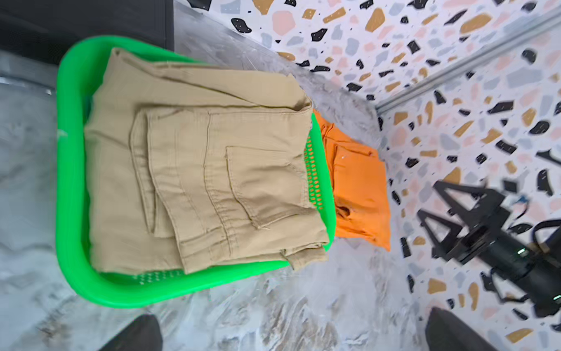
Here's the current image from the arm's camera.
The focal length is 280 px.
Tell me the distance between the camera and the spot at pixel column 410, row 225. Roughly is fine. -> Around 839mm.
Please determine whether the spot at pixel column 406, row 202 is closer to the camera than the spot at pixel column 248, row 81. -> No.
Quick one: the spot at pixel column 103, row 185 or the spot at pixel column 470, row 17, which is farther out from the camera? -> The spot at pixel column 470, row 17.
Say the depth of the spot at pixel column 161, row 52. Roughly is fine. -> Around 329mm.
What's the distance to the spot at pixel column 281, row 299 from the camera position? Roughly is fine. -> Around 486mm.
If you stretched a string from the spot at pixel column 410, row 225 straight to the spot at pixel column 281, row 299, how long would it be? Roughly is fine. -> Around 536mm.
